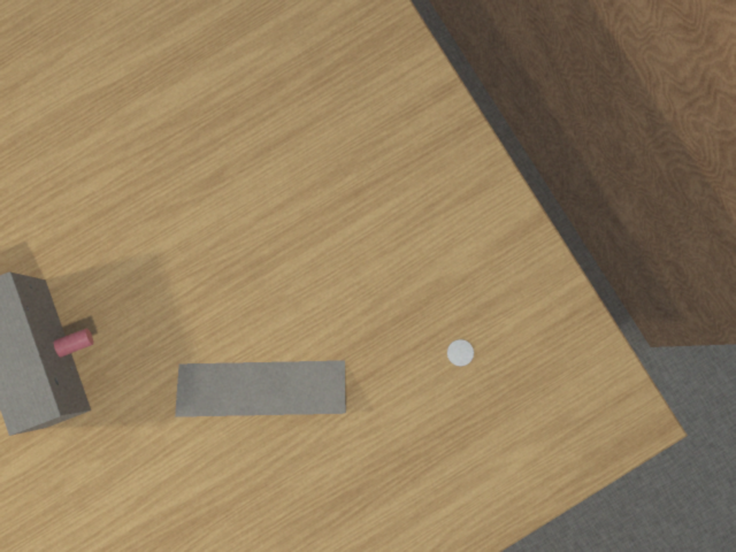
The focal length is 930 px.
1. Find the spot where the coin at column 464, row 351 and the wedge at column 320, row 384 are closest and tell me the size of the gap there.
98 mm.
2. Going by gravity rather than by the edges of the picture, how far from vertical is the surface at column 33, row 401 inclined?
90°.
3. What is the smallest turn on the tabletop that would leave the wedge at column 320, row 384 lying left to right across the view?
1°.
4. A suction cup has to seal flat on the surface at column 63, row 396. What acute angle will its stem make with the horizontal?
0°.
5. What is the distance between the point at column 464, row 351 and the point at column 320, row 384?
140 mm.
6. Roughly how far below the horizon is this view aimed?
85°.
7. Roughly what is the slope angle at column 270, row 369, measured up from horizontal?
19°.
